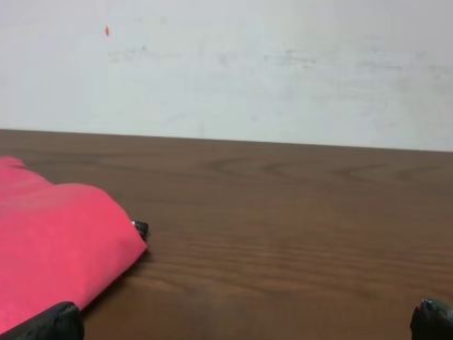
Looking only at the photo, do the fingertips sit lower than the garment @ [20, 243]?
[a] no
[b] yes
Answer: b
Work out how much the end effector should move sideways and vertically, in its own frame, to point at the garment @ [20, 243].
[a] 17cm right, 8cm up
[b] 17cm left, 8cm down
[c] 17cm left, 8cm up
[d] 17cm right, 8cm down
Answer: b
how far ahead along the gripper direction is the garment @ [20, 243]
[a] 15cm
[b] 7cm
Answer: a
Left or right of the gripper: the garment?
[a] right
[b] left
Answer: b
